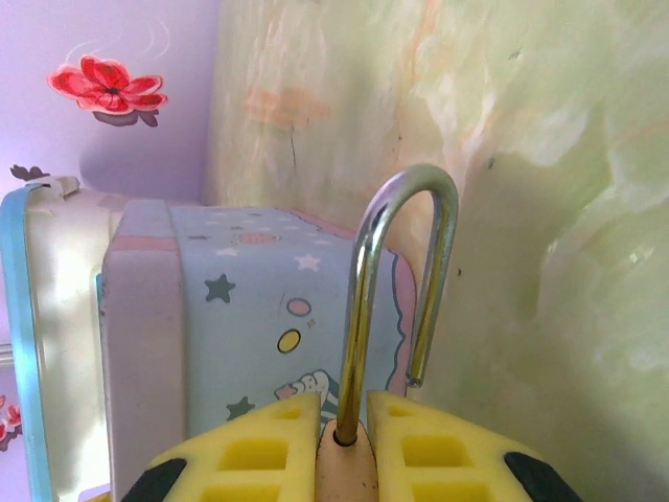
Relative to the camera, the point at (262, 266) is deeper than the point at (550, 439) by 2cm.
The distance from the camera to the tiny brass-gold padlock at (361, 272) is 7cm.
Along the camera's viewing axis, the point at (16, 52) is 42cm out.
